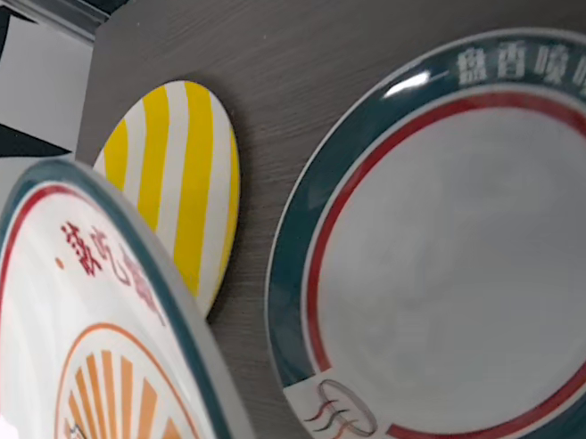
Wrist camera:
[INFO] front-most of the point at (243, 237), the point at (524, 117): the point at (524, 117)
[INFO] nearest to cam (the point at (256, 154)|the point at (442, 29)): the point at (442, 29)
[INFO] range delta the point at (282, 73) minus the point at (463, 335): 6.2 inches
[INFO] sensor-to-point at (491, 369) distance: 11.6 inches
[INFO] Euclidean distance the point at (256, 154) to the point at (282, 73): 2.2 inches
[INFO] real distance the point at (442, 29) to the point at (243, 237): 6.7 inches
